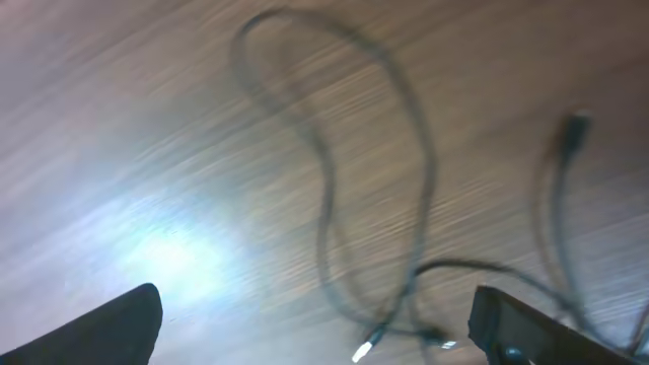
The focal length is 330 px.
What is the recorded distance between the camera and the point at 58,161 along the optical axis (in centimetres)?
32.2

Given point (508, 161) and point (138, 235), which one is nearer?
point (508, 161)

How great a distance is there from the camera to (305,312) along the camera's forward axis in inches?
10.65

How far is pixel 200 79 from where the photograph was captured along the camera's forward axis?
0.28 metres

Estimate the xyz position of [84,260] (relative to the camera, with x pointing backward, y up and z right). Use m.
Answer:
(-0.319, -0.077, -0.232)

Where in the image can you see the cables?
(327, 203)

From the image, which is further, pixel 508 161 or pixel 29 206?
pixel 29 206

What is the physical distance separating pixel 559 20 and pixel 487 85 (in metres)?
0.06

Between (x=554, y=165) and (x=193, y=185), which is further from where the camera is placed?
(x=193, y=185)

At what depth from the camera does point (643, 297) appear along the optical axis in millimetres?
218

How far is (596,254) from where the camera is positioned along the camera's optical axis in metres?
0.22

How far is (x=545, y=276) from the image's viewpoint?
230mm

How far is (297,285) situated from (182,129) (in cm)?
16.9

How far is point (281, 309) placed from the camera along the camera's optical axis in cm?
27.5

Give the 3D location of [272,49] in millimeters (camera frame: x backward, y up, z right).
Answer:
(-270, 109, -40)

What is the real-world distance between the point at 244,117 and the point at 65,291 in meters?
0.26

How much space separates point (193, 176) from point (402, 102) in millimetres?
187

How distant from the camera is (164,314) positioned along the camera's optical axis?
0.30 m
